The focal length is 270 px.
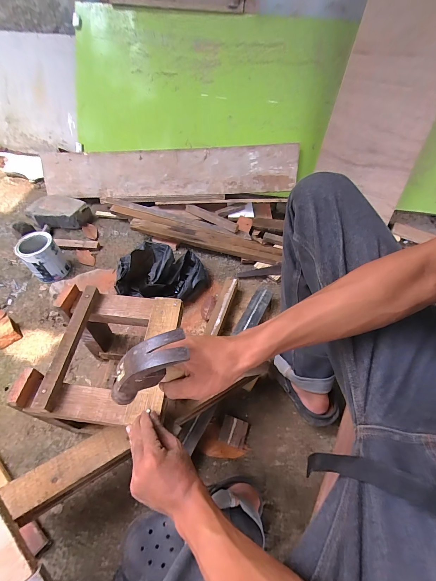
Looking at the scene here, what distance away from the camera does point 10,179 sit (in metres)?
1.198

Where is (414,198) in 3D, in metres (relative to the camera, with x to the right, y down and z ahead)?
(0.756, -0.354, 1.047)

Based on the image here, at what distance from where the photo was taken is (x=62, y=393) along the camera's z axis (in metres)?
0.449

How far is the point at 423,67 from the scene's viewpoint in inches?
35.46

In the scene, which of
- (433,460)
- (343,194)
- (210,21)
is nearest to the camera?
(433,460)

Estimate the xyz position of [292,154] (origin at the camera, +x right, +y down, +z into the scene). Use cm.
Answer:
(28.5, -52.1, 104.0)

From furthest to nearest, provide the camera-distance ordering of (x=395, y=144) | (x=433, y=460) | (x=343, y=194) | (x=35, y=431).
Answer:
(x=395, y=144) > (x=35, y=431) > (x=343, y=194) > (x=433, y=460)

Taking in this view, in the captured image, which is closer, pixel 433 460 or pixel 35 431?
pixel 433 460

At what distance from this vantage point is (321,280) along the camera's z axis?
41.7 cm

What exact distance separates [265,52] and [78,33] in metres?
0.663

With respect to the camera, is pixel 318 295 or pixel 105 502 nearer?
pixel 318 295

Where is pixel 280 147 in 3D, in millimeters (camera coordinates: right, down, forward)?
(237, -538, 1025)

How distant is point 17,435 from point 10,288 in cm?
46.8

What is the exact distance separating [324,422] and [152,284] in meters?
0.562

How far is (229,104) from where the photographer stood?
3.213 feet

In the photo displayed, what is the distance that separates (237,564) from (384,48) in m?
1.351

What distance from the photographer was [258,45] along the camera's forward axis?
927 millimetres

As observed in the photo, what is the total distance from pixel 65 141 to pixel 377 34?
1.295 m

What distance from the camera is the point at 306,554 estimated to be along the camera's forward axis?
284mm

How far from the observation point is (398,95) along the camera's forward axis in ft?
2.989

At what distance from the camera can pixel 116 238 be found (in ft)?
3.323

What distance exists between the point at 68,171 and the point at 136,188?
0.849 ft

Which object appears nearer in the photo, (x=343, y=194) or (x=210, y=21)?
(x=343, y=194)
